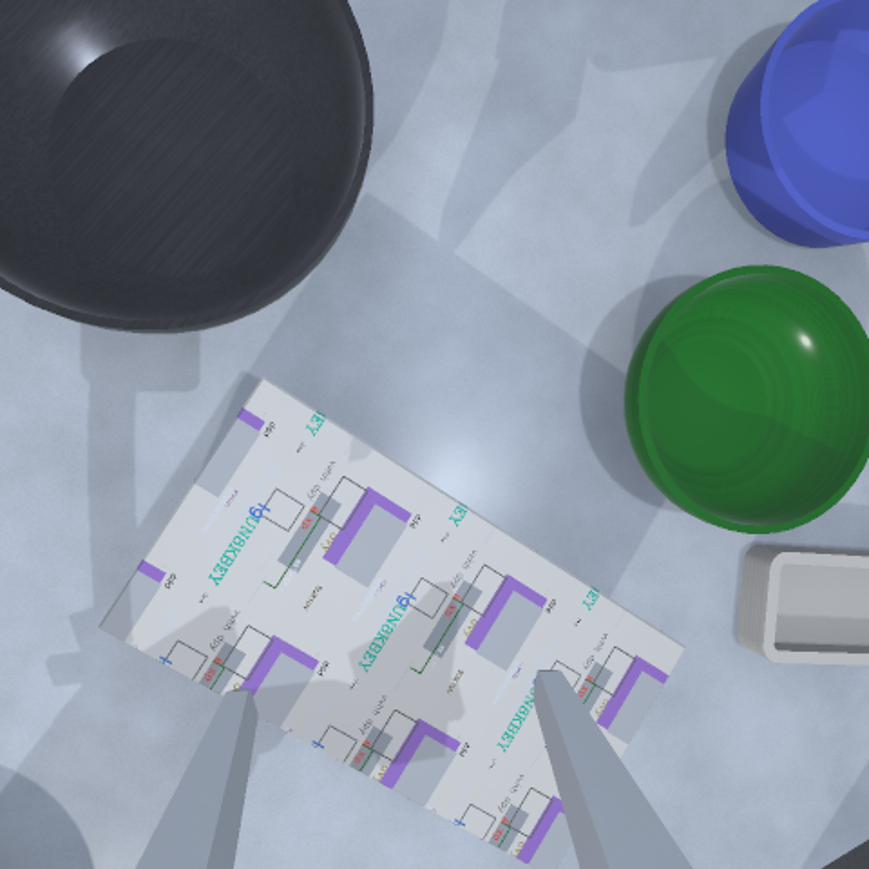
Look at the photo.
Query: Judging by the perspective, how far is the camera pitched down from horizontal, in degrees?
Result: 78 deg
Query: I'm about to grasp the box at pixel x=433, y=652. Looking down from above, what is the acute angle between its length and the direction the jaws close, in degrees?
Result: 36 deg
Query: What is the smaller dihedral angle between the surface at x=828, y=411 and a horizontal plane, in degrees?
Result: 57 deg
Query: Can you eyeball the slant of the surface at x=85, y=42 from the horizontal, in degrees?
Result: 31 deg
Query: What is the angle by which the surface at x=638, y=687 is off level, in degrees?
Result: 0 deg
